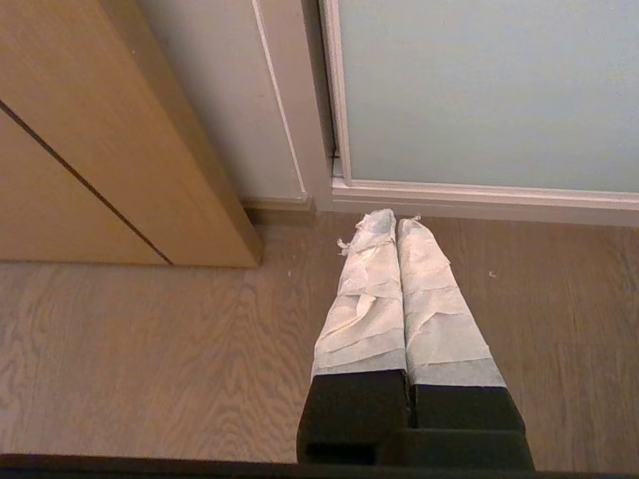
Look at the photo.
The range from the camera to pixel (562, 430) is 601 millimetres.
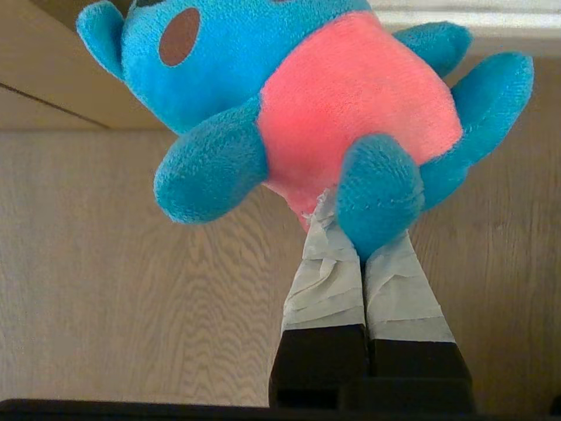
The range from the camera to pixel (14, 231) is 645 millimetres.
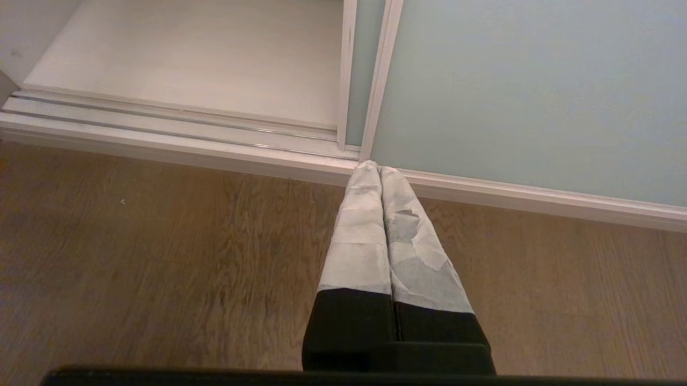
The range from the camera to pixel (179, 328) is 626 millimetres.
